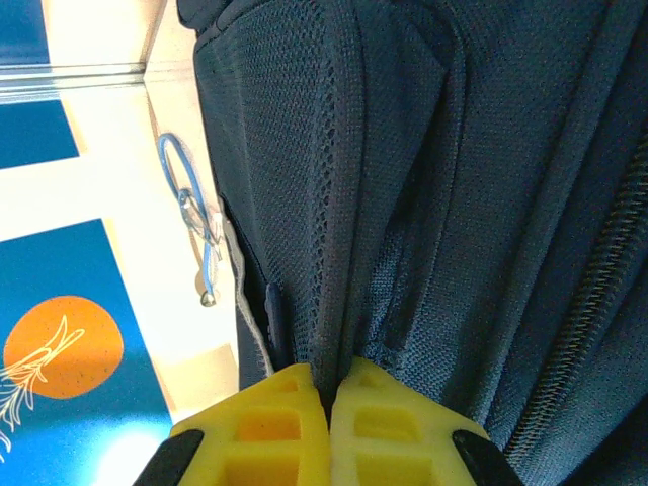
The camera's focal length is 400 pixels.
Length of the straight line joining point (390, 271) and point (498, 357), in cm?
Roughly 3.8 cm.
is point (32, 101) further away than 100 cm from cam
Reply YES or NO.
NO
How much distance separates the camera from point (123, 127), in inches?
Approximately 27.8 in.
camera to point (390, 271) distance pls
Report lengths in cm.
Point (390, 271) sits about 10.5 cm away.
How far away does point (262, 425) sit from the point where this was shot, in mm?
Its depth is about 72 mm.
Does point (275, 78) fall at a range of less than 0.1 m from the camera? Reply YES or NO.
YES
